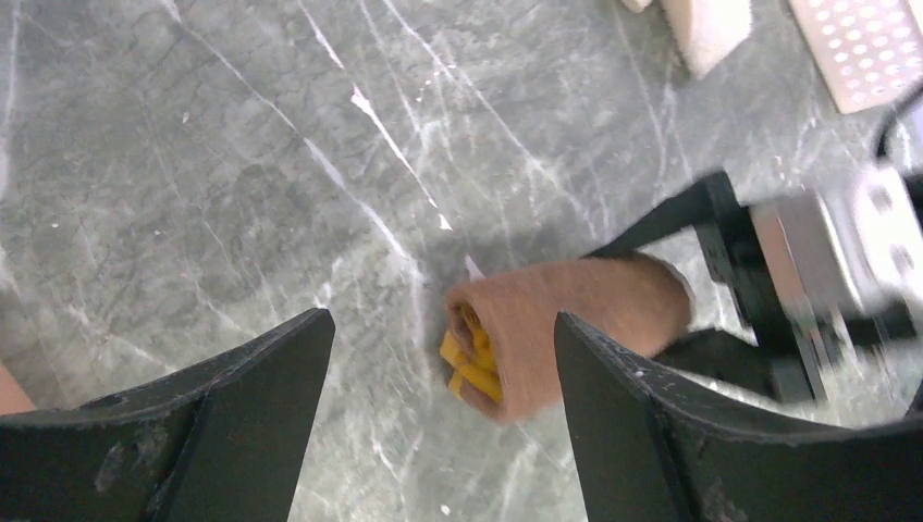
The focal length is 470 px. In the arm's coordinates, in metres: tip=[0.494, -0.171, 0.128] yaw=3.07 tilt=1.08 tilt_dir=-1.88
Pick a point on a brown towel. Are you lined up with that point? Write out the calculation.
Brown towel: at (626, 294)
Spot straight below the gripper: (360, 322)
Gap right in the image ≈ 0.131 m
Gap up in the image ≈ 0.017 m
Image right, in the arm's axes = (cos(yaw), sin(yaw)) = (cos(3.07), sin(3.07)) = (-0.997, 0.072)
Image up, in the arm's axes = (-sin(yaw), cos(yaw)) = (-0.072, -0.997)
Move = gap right · image right + gap up · image up = 0.131 · (-0.997, 0.072) + 0.017 · (-0.072, -0.997) = (-0.132, -0.008) m
New position = tip + move = (0.494, -0.171) + (-0.132, -0.008) = (0.362, -0.179) m
Distance to move = √((-0.132)² + (-0.008)²) = 0.132 m
Lined up (within 0.02 m)? 0.132 ≥ 0.02, so no
